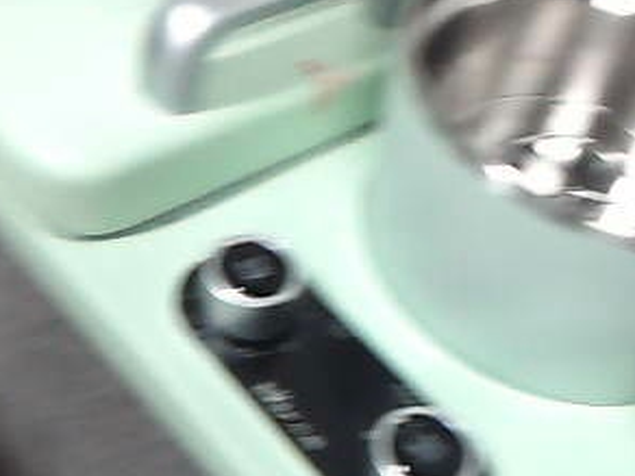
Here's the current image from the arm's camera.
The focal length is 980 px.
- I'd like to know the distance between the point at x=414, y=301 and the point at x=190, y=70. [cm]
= 11.2
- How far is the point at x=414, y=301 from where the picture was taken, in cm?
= 34.7
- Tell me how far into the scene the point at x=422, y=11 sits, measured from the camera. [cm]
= 33.9
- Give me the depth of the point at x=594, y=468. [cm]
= 32.1
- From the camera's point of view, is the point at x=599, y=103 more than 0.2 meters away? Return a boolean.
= True
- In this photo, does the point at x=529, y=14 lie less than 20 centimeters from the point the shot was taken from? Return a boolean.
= False
